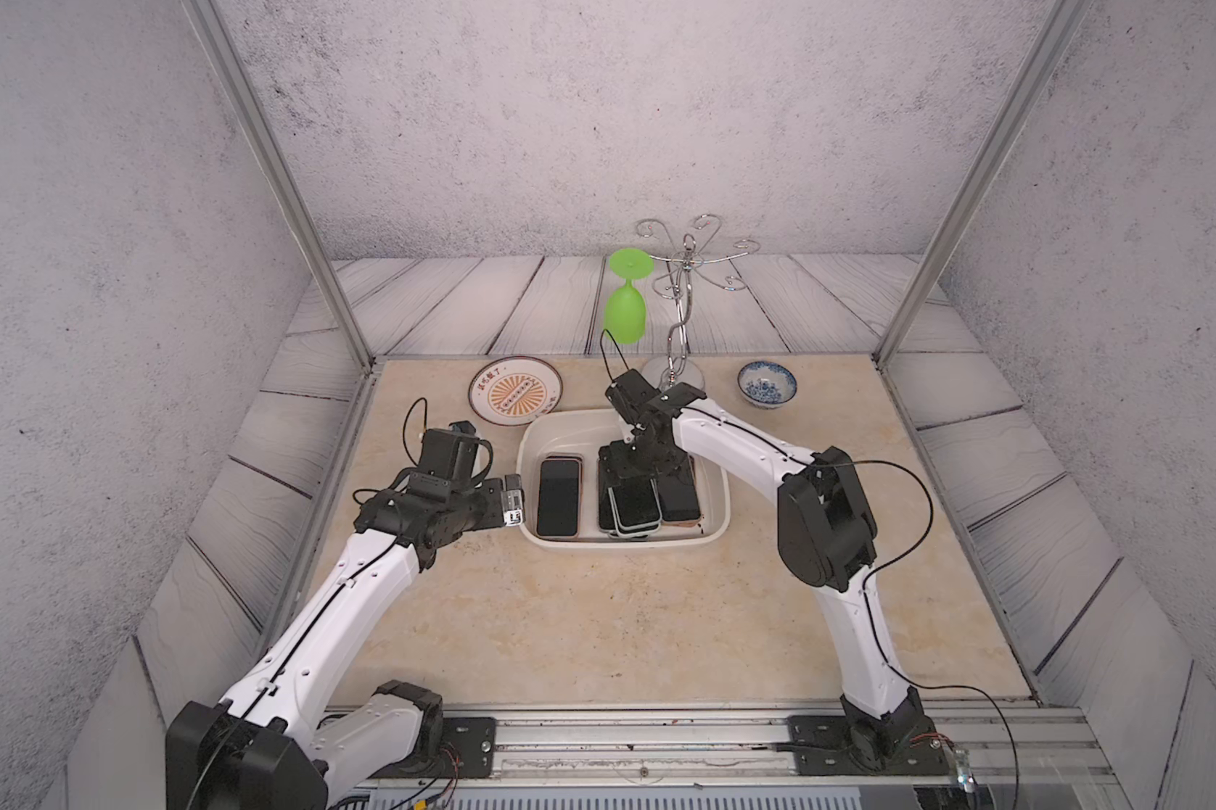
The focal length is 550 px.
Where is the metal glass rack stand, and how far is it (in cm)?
(670, 367), 116.0 cm
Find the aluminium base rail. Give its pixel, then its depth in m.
(688, 747), 0.761 m
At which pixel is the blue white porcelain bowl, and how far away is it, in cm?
(765, 384), 116.8 cm
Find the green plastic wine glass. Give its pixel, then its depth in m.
(624, 322), 0.997 m
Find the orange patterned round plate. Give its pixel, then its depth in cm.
(512, 391), 117.6 cm
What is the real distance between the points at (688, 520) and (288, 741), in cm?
68.7
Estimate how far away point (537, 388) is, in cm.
117.9
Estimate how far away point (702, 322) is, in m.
1.21
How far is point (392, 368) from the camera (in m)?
1.24
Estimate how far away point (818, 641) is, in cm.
84.4
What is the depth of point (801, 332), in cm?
123.8
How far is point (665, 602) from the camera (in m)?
0.88
